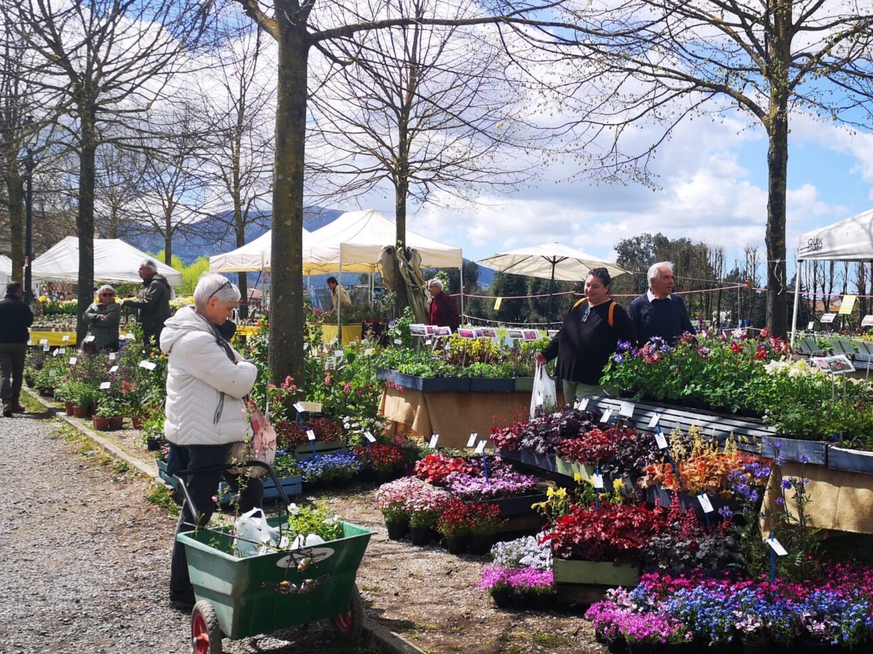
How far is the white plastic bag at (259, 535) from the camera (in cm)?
388.1
